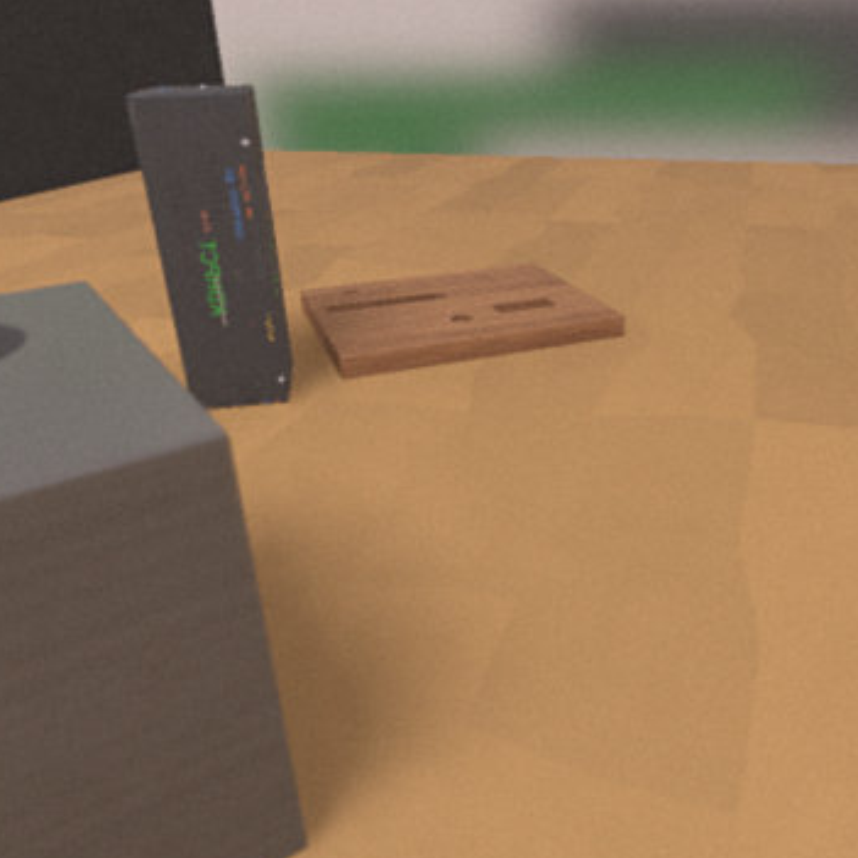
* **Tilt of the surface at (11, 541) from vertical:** 0 degrees
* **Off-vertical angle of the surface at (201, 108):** 1 degree
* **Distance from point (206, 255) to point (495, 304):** 0.13 meters
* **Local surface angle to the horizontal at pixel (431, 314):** 1 degree
